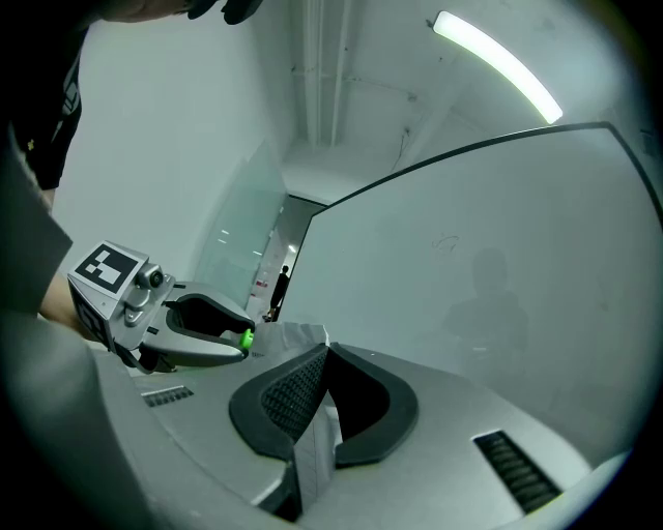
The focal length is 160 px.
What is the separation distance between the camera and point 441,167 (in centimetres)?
30.9

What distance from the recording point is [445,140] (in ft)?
5.106

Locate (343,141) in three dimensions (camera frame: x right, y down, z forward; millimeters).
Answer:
(174, -1982, 2158)

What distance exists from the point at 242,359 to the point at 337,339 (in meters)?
0.304

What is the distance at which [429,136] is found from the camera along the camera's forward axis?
1597 millimetres

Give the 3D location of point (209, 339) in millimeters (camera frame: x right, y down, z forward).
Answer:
(-116, 71, 117)

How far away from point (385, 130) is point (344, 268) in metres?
2.463

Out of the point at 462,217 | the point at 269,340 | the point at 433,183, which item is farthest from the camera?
the point at 433,183

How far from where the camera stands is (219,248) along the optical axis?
3.441 ft

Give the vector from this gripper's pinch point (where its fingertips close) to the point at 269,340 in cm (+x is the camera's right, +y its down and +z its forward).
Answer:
(-5.6, 2.4, 3.6)

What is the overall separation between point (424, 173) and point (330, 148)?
238.8 cm

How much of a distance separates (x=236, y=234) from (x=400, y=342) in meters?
1.412

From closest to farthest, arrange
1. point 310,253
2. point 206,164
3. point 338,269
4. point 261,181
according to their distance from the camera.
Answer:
1. point 338,269
2. point 310,253
3. point 206,164
4. point 261,181

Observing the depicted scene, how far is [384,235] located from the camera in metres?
0.396

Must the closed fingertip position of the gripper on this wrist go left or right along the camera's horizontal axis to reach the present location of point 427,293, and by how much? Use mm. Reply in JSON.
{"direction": "right", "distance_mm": 179}

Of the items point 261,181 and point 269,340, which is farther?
point 261,181

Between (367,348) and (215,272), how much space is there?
124.8 centimetres

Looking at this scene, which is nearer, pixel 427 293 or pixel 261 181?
pixel 427 293

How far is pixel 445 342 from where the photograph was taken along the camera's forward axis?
7.87 inches

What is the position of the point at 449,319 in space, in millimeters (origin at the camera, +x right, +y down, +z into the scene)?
(187, 90, 210)

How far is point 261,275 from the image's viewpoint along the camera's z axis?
7.268 ft

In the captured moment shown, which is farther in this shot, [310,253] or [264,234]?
[264,234]

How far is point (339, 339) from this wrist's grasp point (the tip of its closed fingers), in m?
0.318

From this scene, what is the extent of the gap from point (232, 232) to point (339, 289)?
1.147 meters

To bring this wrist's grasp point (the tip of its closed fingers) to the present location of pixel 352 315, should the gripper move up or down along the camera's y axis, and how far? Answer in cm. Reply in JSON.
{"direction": "down", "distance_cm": 7.8}

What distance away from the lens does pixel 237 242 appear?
4.146 feet

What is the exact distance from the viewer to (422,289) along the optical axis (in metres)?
0.268
